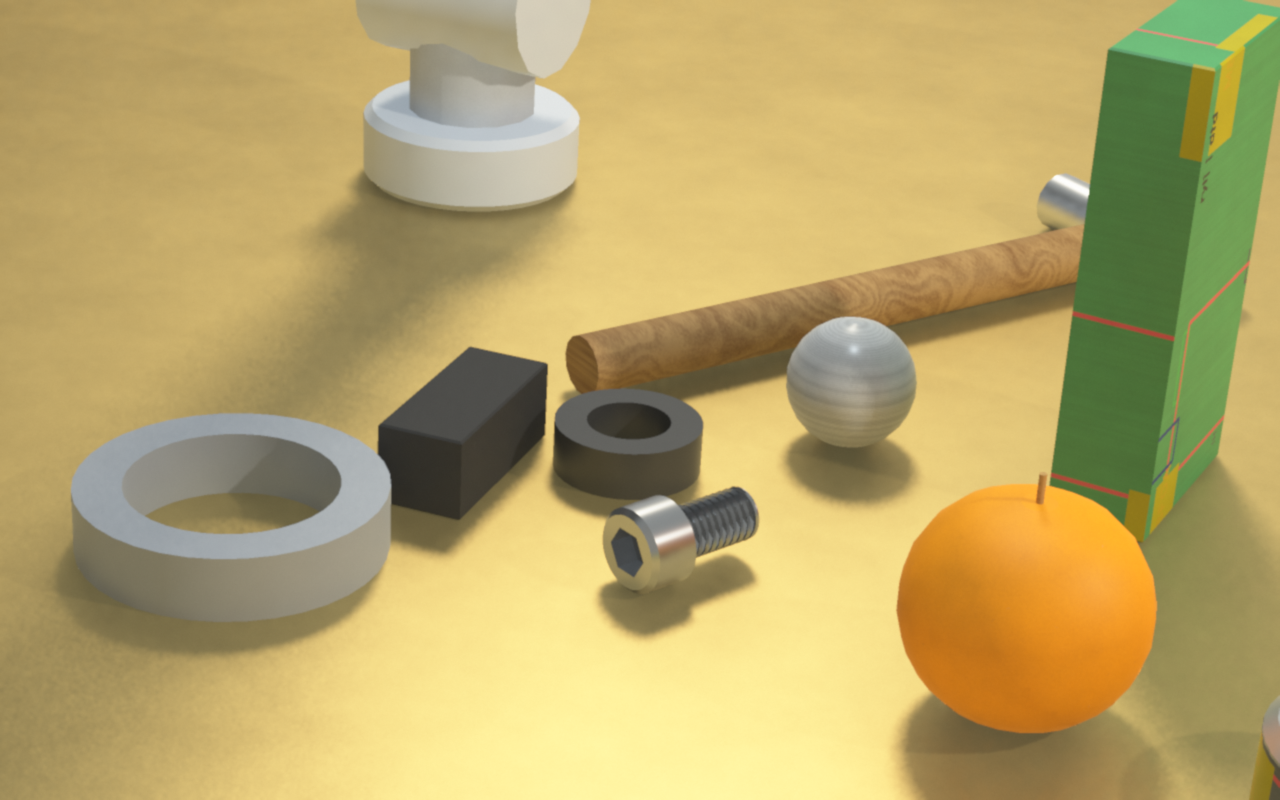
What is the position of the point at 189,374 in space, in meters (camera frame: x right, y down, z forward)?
(-0.180, -0.010, 1.042)

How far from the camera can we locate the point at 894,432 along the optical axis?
3.371 feet

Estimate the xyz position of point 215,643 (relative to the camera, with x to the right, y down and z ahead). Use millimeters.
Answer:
(-140, 80, 857)

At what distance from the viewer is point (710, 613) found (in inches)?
35.10

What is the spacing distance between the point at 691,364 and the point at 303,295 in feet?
0.592

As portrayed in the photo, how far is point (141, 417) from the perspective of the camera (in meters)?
1.005

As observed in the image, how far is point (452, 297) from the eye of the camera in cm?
112.6

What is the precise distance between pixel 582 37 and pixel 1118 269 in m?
0.605

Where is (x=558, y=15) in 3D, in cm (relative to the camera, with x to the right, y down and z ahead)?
(-3.8, -17.9, 121.0)

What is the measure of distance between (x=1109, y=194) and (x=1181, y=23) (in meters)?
0.068

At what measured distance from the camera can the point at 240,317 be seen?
1.095m

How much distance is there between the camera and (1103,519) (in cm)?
81.5

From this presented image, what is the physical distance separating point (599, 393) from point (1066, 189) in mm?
319

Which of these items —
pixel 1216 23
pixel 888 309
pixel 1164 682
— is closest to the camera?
pixel 1164 682

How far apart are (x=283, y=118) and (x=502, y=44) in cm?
18.2

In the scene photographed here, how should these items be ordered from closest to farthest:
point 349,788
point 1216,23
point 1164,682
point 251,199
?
point 349,788, point 1164,682, point 1216,23, point 251,199

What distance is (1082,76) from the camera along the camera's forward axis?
1.451 metres

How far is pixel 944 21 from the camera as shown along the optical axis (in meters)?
1.532

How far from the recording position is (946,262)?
3.689 feet

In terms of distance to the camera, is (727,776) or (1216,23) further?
(1216,23)

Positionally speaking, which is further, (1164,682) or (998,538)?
(1164,682)

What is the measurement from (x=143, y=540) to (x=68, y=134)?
467mm

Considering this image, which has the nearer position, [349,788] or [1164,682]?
[349,788]
